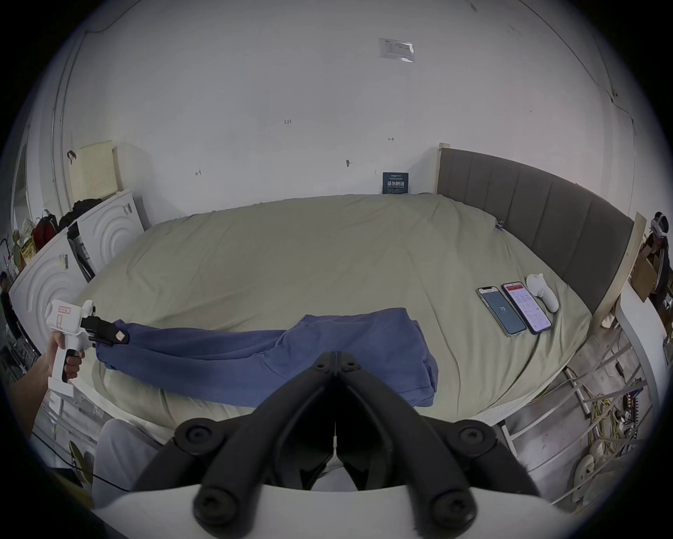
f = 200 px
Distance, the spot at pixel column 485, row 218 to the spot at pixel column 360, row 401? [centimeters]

88.3 centimeters

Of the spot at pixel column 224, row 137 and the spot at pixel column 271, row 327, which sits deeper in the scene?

the spot at pixel column 224, row 137

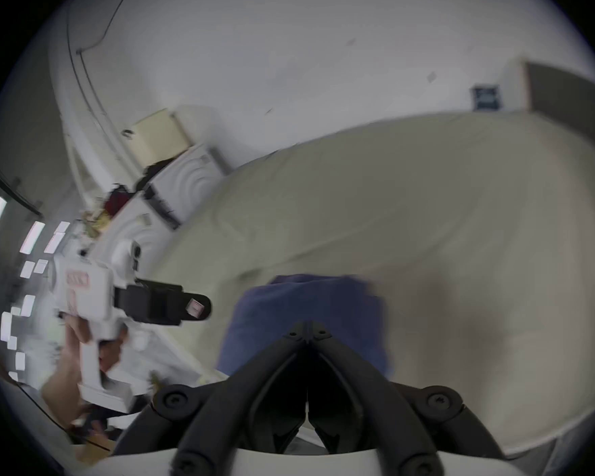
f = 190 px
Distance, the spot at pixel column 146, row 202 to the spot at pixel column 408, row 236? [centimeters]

126.5 centimeters

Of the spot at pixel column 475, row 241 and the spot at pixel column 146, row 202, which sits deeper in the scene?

the spot at pixel column 146, row 202

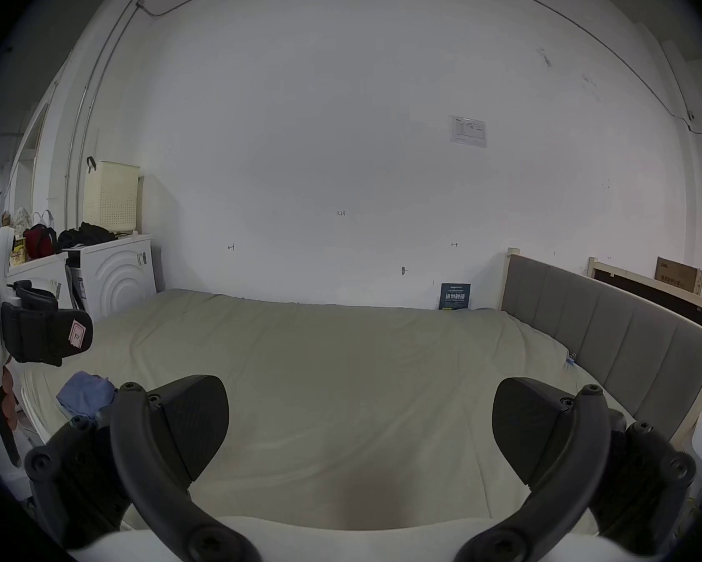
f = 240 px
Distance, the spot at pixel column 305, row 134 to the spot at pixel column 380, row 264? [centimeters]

80.9 centimeters

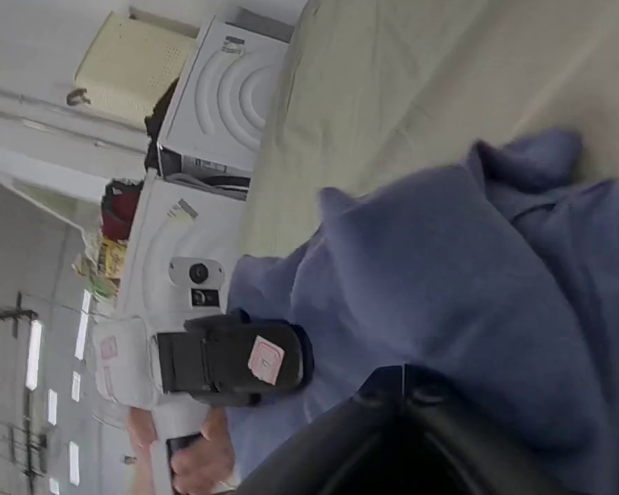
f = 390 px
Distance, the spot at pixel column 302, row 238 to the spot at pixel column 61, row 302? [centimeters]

345.3 centimeters

